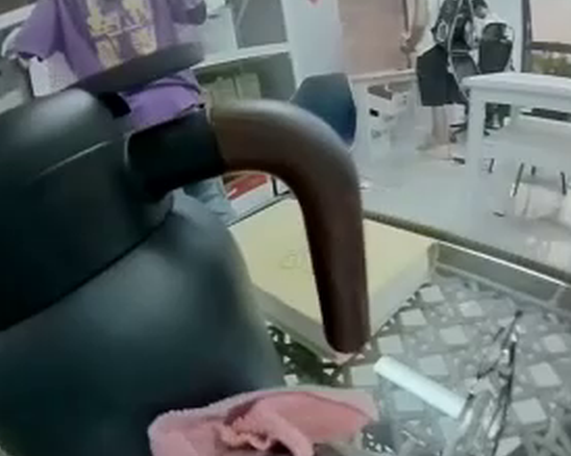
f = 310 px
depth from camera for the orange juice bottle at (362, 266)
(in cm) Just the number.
Not in this picture.
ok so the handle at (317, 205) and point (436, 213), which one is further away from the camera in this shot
point (436, 213)
